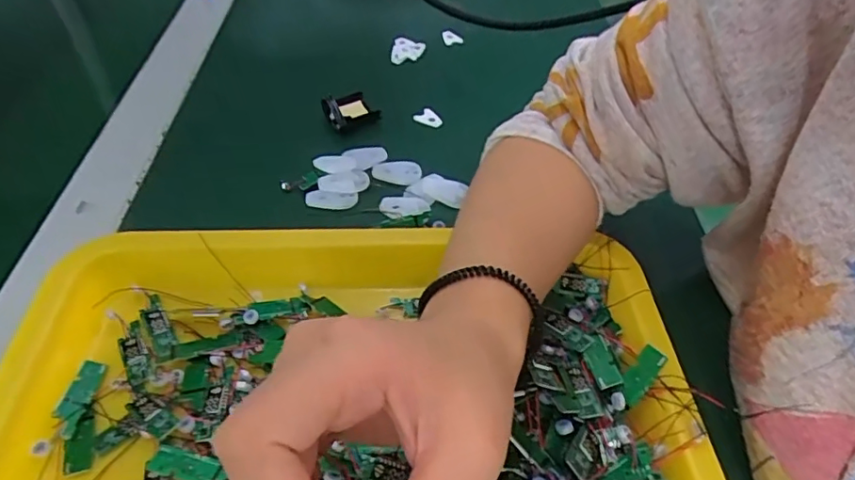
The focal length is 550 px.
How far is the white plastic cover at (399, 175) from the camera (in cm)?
41.3
